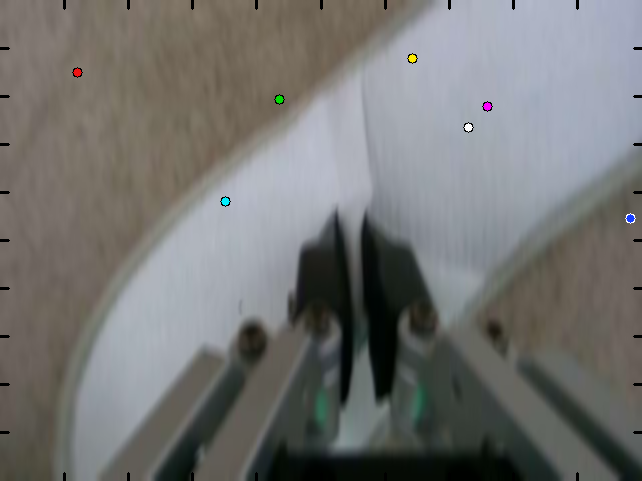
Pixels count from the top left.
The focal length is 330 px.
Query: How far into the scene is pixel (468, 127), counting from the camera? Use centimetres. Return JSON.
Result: {"estimate_cm": 13}
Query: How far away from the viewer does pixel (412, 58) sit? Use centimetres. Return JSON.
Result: {"estimate_cm": 13}
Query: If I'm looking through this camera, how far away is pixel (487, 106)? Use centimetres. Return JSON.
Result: {"estimate_cm": 13}
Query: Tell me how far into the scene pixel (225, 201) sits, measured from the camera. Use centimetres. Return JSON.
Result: {"estimate_cm": 14}
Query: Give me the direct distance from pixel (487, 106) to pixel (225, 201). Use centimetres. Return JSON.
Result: {"estimate_cm": 11}
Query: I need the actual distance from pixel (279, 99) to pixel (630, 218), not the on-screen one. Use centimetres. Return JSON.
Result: {"estimate_cm": 14}
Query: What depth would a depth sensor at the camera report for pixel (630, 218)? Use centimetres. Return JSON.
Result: {"estimate_cm": 12}
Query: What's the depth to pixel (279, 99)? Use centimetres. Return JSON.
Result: {"estimate_cm": 13}
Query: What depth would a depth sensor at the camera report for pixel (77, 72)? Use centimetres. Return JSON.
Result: {"estimate_cm": 15}
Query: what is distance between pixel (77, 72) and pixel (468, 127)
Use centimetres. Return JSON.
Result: {"estimate_cm": 17}
